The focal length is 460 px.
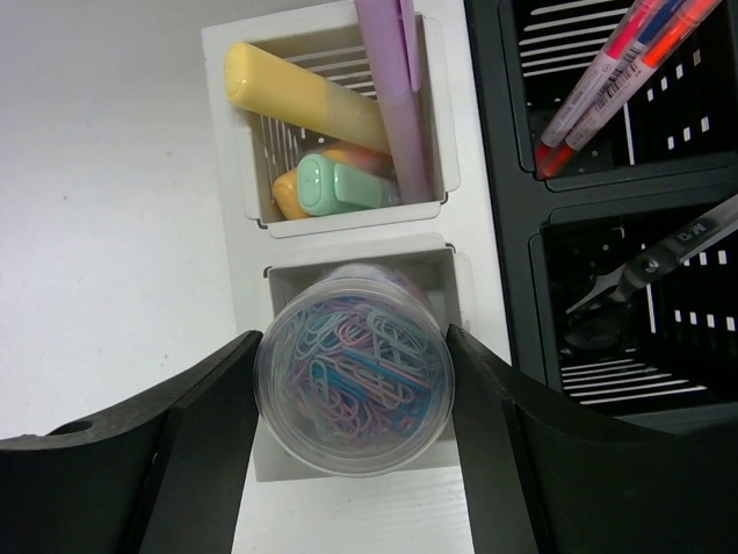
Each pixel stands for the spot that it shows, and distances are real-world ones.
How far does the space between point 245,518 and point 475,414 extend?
10.75 inches

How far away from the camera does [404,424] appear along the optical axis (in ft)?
0.463

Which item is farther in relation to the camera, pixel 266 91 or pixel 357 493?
pixel 357 493

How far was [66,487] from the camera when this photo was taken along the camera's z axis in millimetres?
54

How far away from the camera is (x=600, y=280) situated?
22.2 centimetres

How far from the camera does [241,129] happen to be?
0.606ft

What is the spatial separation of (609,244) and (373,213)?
0.167 meters

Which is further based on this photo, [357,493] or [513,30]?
[357,493]

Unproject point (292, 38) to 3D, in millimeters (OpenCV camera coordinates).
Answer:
(-31, -96, 184)

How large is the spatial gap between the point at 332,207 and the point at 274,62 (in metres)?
0.058

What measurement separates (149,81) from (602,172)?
12.13 inches

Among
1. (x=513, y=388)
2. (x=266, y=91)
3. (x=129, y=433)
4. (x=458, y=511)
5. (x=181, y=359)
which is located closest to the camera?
(x=129, y=433)

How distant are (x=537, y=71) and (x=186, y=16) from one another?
0.810ft

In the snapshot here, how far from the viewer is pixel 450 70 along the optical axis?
0.177 m

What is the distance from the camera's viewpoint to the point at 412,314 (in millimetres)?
137

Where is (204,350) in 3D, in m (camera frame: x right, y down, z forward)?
(-0.116, 0.052, 0.323)

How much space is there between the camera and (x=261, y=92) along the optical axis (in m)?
0.172

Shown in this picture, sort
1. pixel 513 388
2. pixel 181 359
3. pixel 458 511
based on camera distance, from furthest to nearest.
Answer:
pixel 181 359 > pixel 458 511 > pixel 513 388

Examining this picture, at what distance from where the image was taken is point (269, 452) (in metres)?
0.182

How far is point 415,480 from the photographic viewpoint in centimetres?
30.7

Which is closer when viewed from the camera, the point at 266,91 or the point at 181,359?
the point at 266,91

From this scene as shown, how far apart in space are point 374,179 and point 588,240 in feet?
0.491

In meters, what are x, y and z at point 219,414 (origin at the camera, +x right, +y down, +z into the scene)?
(-0.034, 0.031, 0.104)
